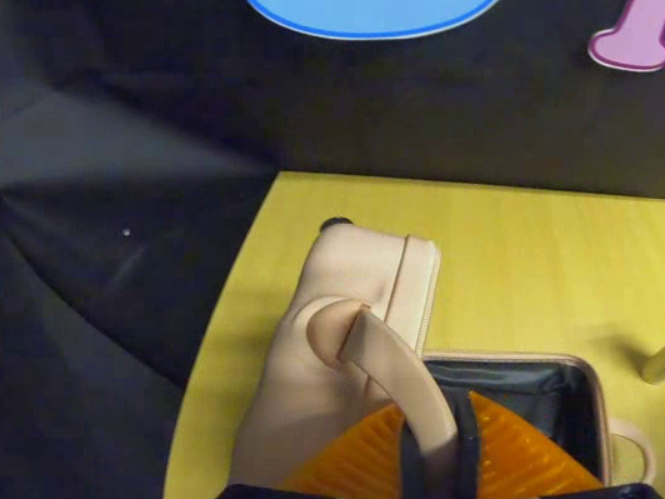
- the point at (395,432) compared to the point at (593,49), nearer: the point at (395,432)
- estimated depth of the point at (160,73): 481 millimetres
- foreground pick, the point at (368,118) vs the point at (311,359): the point at (311,359)
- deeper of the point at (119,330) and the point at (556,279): the point at (119,330)
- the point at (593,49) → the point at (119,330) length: 910 millimetres
